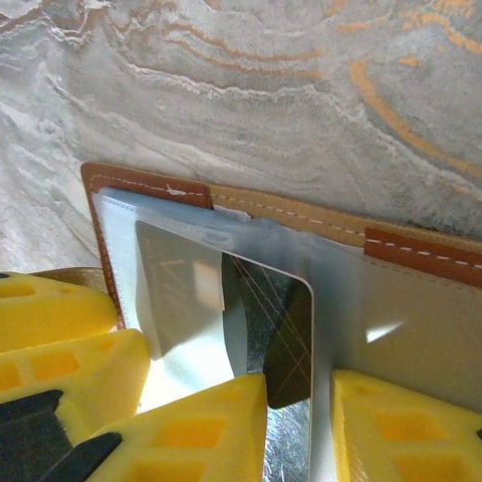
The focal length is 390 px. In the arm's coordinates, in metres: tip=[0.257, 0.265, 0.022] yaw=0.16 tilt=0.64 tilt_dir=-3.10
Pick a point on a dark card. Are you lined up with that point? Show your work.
Dark card: at (273, 336)
Where the gripper would land if it went straight down: (299, 389)
Gap right in the picture ≈ -0.005 m
Gap up in the picture ≈ 0.014 m
Picture right, in the arm's axes = (cos(yaw), sin(yaw)) = (cos(0.16), sin(0.16)) = (0.987, 0.159)
Picture up, in the arm's axes = (-sin(yaw), cos(yaw)) = (-0.159, 0.987)
Move = gap right * picture right + gap up * picture up = -0.005 * (0.987, 0.159) + 0.014 * (-0.159, 0.987) = (-0.007, 0.013) m
Target = tip + move = (0.257, 0.265) + (-0.007, 0.013) = (0.250, 0.278) m
Length of the move = sqrt((-0.007)^2 + 0.013^2) = 0.015 m
Lined up (within 0.02 m)? 0.015 < 0.02, so yes
